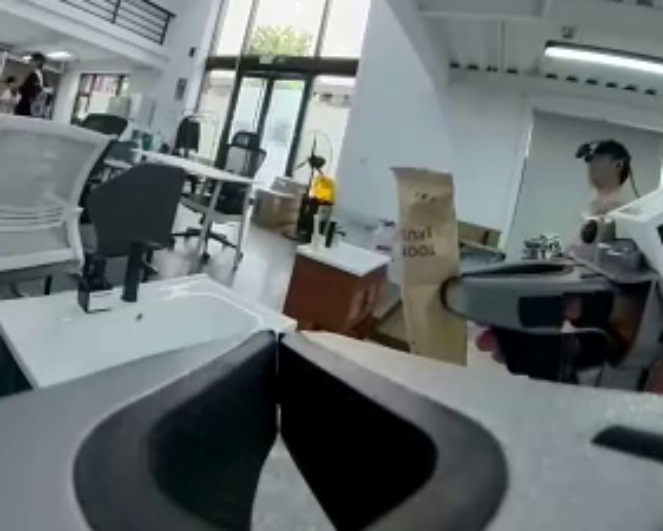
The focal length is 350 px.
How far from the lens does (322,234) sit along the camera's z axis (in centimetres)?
214.8

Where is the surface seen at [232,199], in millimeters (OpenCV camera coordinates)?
(-749, -486, 2605)

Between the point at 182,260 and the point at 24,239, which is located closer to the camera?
the point at 24,239

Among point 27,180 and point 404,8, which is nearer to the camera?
point 27,180

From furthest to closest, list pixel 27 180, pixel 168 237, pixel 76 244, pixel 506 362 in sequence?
1. pixel 168 237
2. pixel 76 244
3. pixel 27 180
4. pixel 506 362

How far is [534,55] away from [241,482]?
14.146ft

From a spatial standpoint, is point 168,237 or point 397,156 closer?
point 168,237

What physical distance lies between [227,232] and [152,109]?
401.8 cm

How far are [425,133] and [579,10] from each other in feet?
7.77

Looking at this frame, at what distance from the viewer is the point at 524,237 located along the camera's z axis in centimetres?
416.2

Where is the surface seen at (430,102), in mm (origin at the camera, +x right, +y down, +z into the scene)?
(1294, -1952, 4099)

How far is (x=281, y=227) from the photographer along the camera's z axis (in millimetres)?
4656

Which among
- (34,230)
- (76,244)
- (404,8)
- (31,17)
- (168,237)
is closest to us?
(34,230)

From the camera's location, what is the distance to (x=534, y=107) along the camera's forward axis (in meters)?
3.77

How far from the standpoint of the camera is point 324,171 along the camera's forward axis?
4.95 m

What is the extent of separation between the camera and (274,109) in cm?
506.9

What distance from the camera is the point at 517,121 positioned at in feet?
12.64

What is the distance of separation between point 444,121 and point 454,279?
4424 mm

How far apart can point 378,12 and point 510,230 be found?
10.793 ft

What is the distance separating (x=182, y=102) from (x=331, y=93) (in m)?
2.77

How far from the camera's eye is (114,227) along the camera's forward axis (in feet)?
3.90

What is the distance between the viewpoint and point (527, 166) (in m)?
4.00

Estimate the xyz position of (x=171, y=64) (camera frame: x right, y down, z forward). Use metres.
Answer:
(-2.930, -3.611, 5.368)
